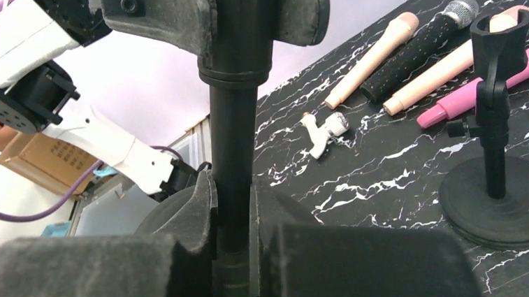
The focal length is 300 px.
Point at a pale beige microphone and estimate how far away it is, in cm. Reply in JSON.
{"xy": [402, 26], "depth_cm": 56.8}
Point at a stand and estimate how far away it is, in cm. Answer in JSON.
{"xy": [488, 187], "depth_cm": 33.4}
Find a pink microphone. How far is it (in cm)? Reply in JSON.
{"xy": [458, 103], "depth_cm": 42.6}
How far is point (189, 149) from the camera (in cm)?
82.6
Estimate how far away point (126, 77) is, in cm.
75.2
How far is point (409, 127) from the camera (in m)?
0.478
